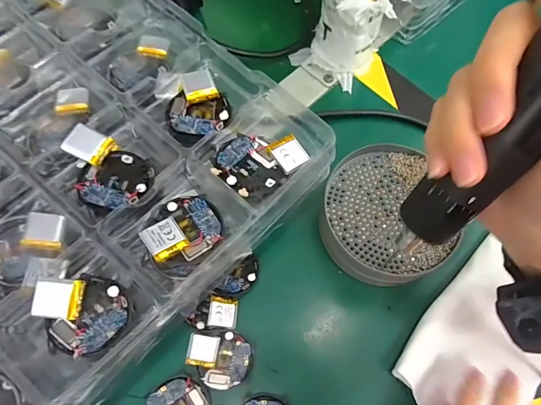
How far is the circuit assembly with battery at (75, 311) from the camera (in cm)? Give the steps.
Edge pixels: (31, 312), (132, 312)
Real span ≈ 5.5 cm
Span in the image = 132 − 31 = 101 px
Focal length ≈ 360 px
Depth = focal length × real span ÷ span in the image = 360 × 5.5 ÷ 101 = 19.6 cm
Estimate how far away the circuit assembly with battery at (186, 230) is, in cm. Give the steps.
Edge pixels: (153, 261), (211, 204)
Real span ≈ 5.0 cm
Span in the image = √((211 − 153)² + (261 − 204)²) = 81 px
Depth = focal length × real span ÷ span in the image = 360 × 5.0 ÷ 81 = 22.2 cm
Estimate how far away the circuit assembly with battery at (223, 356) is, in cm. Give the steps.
Edge pixels: (185, 360), (252, 360)
Real span ≈ 4.9 cm
Span in the image = 252 − 185 = 67 px
Depth = focal length × real span ÷ span in the image = 360 × 4.9 ÷ 67 = 26.3 cm
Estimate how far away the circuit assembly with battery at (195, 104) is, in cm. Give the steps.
Edge pixels: (199, 70), (199, 138)
Real span ≈ 4.7 cm
Span in the image = 138 − 70 = 68 px
Depth = focal length × real span ÷ span in the image = 360 × 4.7 ÷ 68 = 24.9 cm
